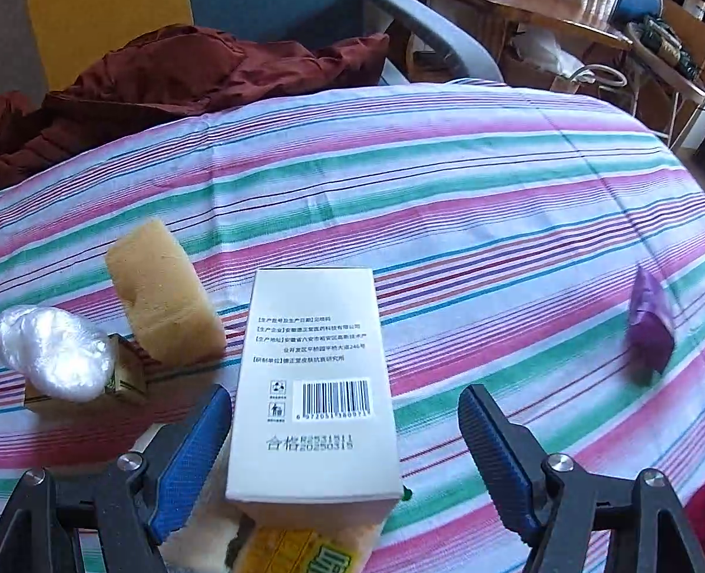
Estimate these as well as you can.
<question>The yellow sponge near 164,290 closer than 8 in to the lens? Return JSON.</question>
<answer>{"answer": true}</answer>
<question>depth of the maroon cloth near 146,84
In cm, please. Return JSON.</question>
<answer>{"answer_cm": 32.1}</answer>
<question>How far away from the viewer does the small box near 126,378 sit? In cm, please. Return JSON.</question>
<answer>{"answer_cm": 14.7}</answer>
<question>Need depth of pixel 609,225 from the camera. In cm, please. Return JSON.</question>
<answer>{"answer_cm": 24.2}</answer>
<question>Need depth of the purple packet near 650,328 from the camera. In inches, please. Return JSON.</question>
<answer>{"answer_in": 6.6}</answer>
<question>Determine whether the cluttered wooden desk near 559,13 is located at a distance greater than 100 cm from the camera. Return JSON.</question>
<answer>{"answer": false}</answer>
